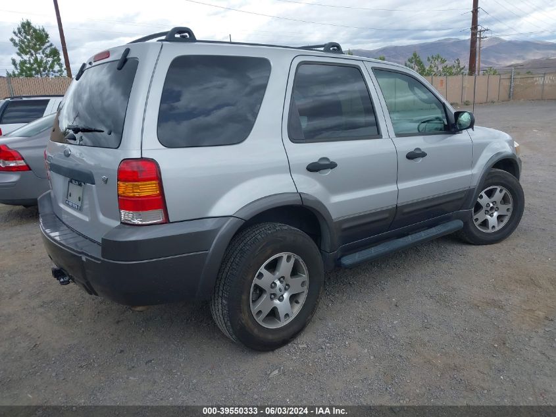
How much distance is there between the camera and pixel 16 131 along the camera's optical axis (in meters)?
6.17

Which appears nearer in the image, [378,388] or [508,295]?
[378,388]

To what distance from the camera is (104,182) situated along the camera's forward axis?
241cm

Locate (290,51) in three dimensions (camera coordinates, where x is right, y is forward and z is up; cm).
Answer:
(9, 296, 107)

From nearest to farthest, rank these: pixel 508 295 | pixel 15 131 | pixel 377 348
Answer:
pixel 377 348
pixel 508 295
pixel 15 131

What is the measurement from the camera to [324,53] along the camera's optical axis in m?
3.17

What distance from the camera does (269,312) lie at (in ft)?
9.38

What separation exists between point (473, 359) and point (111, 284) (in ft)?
7.27

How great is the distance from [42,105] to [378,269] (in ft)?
25.2

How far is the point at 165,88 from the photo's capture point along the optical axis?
7.87 ft

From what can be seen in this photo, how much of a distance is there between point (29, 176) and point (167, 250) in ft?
13.7

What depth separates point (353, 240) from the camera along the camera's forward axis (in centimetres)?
331

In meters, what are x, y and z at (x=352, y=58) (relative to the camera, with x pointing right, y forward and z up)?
(0.57, 3.31, 1.14)

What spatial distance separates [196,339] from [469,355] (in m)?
1.81

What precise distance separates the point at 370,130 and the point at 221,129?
51.4 inches

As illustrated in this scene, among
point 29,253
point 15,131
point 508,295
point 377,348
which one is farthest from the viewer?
point 15,131

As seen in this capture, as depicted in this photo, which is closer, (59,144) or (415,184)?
(59,144)

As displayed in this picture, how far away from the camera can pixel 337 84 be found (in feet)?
10.5

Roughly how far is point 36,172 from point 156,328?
11.6ft

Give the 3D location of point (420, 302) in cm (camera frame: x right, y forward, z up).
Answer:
(113, 344, -74)

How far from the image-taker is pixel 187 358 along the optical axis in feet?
9.31

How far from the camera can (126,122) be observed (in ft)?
7.66
